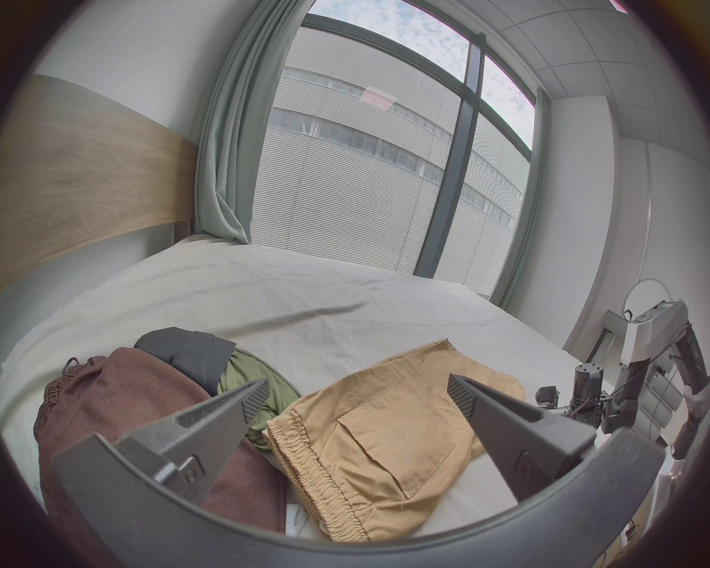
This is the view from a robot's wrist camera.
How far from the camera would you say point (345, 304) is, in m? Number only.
0.568
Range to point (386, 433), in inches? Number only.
7.4
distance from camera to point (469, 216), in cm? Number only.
137.3
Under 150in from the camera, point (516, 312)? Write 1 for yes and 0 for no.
1
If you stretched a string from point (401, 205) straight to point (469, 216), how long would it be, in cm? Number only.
62.8
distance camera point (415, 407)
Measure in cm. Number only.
24.4
